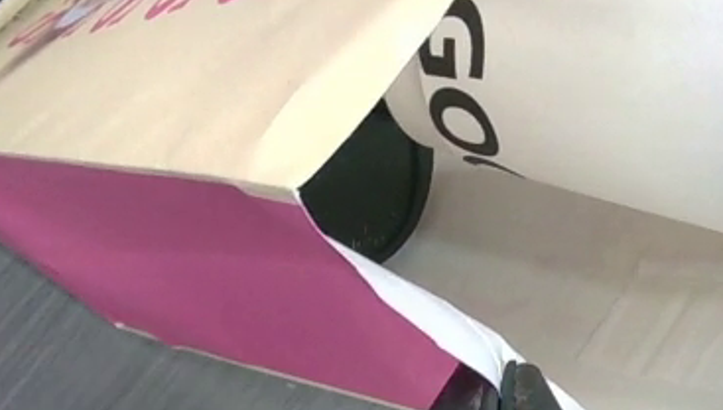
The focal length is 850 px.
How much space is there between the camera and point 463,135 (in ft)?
0.64

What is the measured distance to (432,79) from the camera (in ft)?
0.63

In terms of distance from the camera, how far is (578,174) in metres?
0.18

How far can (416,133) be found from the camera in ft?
0.70

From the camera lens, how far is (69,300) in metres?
0.39

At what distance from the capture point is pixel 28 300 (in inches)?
15.11

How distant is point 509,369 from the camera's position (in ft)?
0.42

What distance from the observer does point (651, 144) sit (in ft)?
0.52

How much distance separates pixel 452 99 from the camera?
191 millimetres
